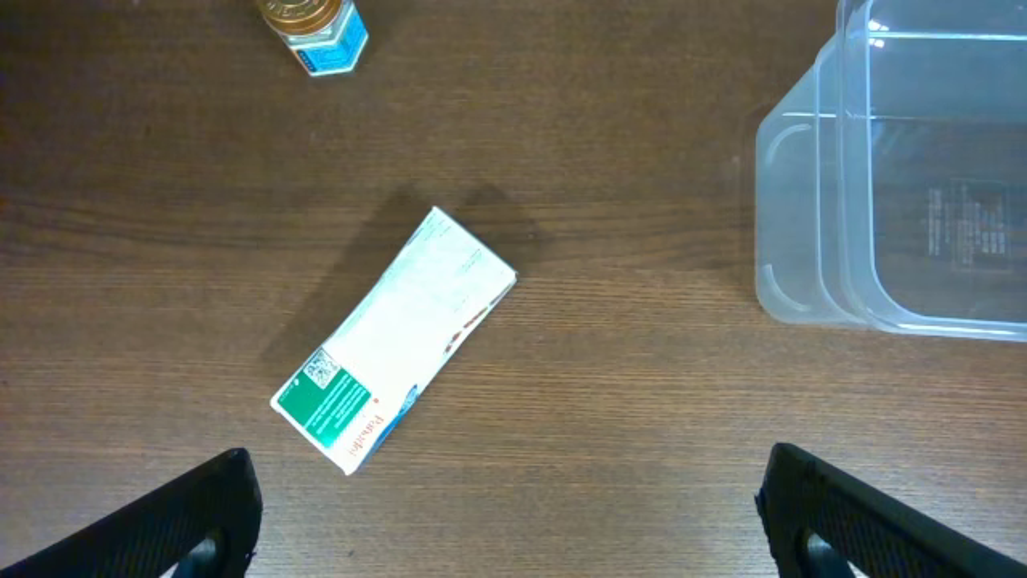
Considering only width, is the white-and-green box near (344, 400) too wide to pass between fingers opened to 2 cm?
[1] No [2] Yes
2
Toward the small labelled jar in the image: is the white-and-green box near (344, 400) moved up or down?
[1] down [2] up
2
